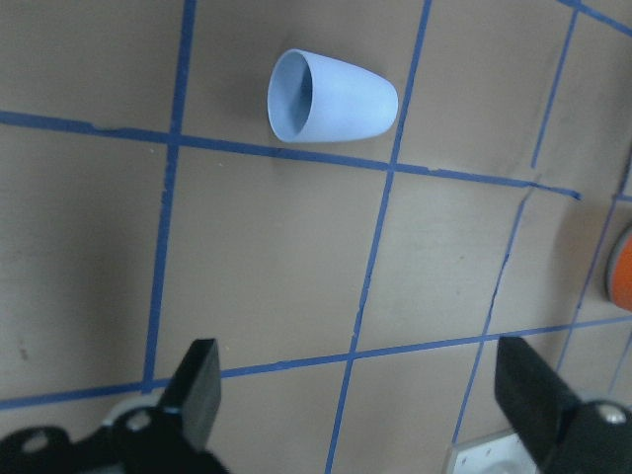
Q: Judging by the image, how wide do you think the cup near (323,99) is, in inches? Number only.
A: 2.8
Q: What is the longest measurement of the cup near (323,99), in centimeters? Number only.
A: 12.3
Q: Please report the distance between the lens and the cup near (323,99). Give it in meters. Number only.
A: 0.375
